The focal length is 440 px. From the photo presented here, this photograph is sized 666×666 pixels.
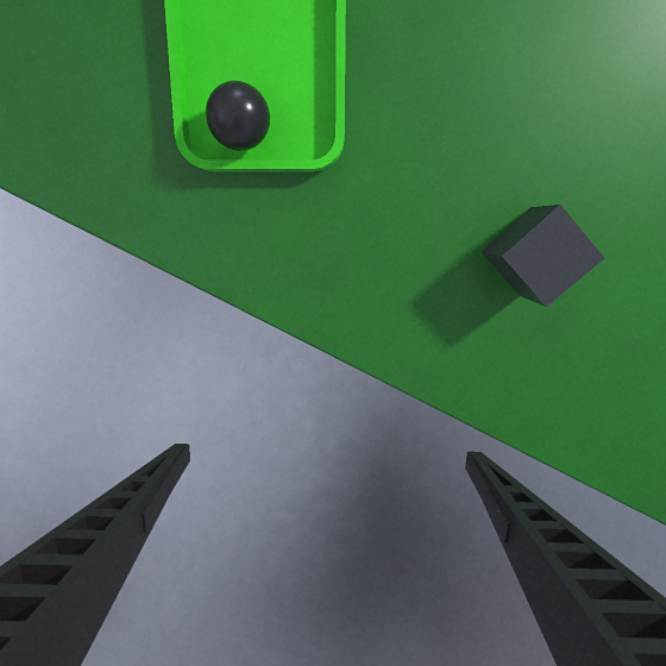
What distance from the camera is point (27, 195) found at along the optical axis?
12.46 inches

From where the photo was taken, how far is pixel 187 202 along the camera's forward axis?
0.314 meters

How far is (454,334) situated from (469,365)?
0.027 m

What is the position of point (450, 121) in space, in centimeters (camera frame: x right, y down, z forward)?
(7.8, -14.1, 29.6)

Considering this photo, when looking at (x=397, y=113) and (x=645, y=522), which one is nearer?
(x=397, y=113)

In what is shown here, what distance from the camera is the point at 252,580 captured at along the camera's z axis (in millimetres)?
1407

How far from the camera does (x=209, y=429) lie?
128.6 centimetres

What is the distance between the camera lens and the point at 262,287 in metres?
0.327

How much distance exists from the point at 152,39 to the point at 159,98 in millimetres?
35

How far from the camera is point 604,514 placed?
130.8cm

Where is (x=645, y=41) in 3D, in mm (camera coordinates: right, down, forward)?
(198, -186, 281)

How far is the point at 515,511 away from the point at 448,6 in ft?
1.017

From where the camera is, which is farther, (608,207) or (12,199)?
(12,199)

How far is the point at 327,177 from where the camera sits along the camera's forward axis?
30.7cm

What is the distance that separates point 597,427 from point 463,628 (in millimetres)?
1407

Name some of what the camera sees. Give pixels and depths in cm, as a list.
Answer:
- block (542,253): 27.1 cm
- tray (269,60): 28.8 cm
- ball (237,115): 26.0 cm

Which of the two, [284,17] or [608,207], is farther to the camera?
[608,207]

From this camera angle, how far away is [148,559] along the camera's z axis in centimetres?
140.0
